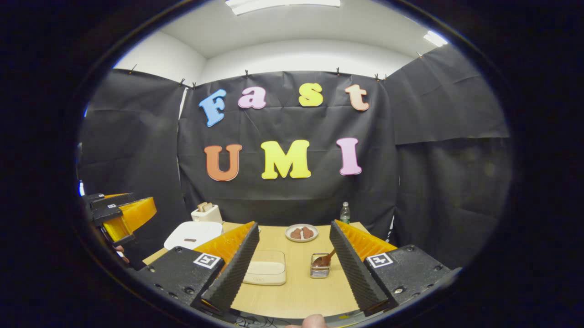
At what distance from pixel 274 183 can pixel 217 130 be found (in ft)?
2.149

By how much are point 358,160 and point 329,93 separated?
689 millimetres

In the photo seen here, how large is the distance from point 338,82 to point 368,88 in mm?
310

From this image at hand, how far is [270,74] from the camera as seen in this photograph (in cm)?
108.0

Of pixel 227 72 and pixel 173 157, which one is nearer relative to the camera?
pixel 173 157

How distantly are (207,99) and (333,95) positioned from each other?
1098 millimetres

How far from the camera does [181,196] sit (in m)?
0.871

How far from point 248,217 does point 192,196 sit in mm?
501

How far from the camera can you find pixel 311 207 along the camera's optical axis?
102.2cm

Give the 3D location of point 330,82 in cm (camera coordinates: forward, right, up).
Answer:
(110.7, 34.1, 88.0)

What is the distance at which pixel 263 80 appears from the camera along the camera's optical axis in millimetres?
1076

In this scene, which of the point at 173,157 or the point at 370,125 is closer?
the point at 173,157

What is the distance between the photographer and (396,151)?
1.003 meters

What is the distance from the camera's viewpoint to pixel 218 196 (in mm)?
1004

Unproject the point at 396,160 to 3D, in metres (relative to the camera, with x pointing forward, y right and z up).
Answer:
(0.997, 0.856, 0.066)

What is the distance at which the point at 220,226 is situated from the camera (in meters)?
0.554

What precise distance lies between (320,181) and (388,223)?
2.485ft

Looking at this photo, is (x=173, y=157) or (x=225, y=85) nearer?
(x=173, y=157)

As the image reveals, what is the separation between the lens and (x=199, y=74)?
0.982 m

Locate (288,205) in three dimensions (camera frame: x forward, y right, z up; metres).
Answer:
(1.025, -0.035, -0.315)

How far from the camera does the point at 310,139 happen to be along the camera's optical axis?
1076mm
